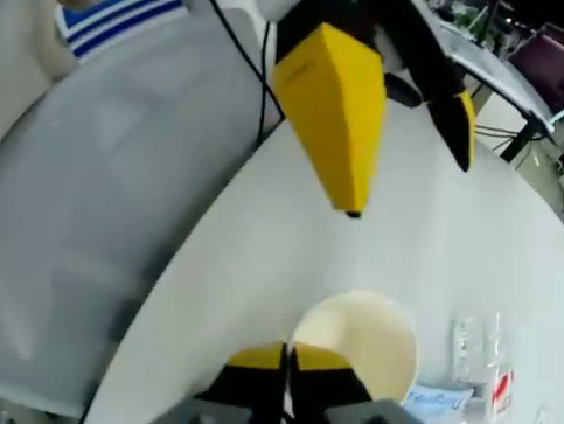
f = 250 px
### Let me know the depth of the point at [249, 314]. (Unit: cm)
18.6

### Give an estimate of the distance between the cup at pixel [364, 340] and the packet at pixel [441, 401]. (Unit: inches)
5.6

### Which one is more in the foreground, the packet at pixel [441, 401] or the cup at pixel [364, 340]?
cup

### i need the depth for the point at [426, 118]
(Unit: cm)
36.2

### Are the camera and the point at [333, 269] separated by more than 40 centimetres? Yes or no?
no

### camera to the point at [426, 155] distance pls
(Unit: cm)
30.7

